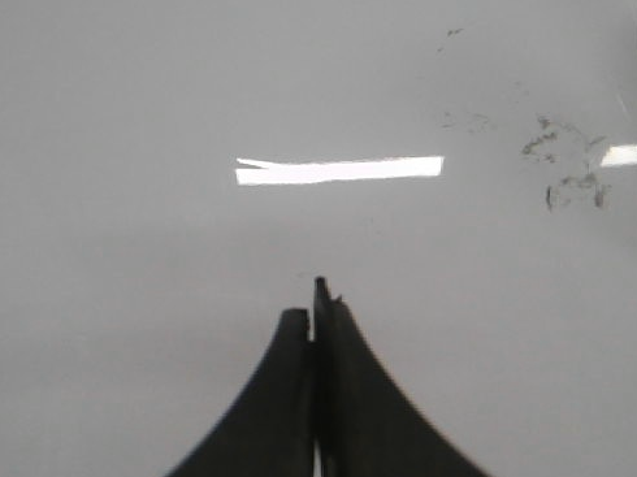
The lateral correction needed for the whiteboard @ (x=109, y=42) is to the left.
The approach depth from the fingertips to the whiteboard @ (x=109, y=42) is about 30.9 centimetres.
